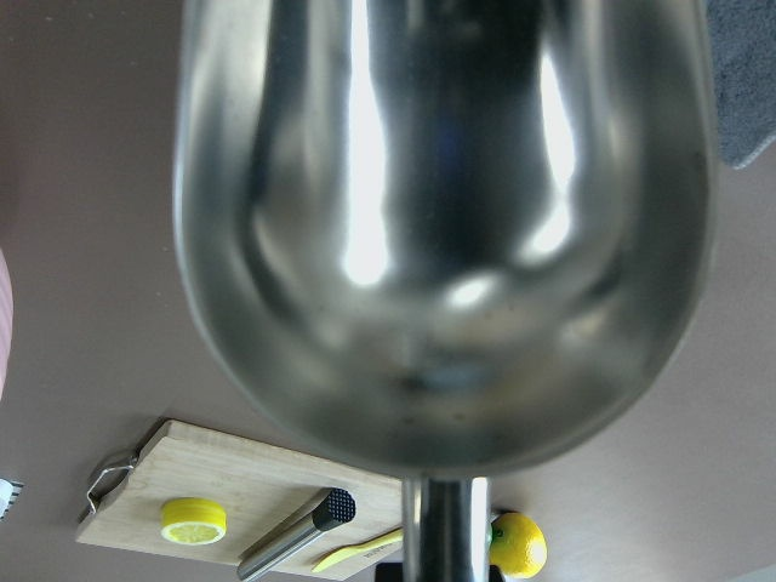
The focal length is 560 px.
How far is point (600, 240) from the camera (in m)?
0.175
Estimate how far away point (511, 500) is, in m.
0.627
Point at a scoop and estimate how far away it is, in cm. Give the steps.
Pixel: (443, 203)
Opposite edges: (186, 290), (700, 290)
Apparent span = 700 - 186 = 514 px
True span ≈ 16.8 cm
Distance = focal length * true span / apparent span = 560 * 16.8 / 514 = 18.3 cm
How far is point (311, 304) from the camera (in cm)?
16.3
